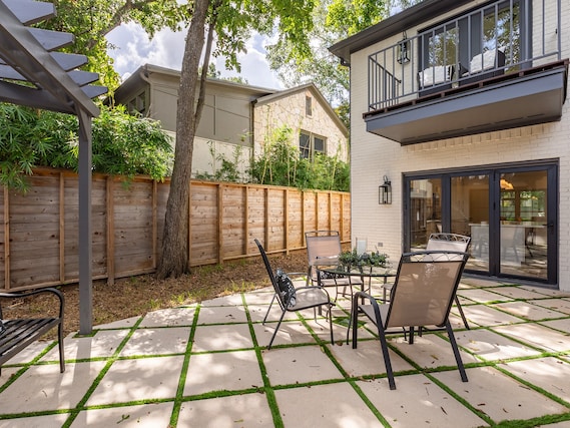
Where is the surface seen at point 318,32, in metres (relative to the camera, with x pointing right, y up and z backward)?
(1.56, 8.67, -14.51)

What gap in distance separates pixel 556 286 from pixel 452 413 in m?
4.42

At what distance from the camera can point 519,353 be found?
9.25 ft

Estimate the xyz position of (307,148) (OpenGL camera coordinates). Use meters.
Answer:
(0.89, 2.69, -12.51)

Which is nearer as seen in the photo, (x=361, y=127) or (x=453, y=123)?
(x=453, y=123)

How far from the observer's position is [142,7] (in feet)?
23.5

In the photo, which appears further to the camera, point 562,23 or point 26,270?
point 562,23

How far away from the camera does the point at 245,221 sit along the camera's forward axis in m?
7.19

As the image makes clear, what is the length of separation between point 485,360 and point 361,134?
565cm

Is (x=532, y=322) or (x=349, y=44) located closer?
(x=532, y=322)

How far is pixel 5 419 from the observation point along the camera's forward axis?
1828mm

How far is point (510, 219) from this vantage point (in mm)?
5423

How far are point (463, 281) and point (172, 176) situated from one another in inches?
222

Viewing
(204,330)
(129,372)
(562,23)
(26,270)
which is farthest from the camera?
(562,23)

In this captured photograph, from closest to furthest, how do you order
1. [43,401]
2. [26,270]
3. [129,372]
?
1. [43,401]
2. [129,372]
3. [26,270]

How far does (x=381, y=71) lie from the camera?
6.90 metres

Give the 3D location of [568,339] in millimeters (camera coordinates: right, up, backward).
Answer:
(2811, -1245, -3123)

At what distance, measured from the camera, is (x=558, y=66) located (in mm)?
3872

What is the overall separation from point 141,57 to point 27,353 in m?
12.1

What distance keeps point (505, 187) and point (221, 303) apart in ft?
17.1

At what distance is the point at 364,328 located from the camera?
3.38 m

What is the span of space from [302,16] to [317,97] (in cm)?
814

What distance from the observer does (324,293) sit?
3477mm
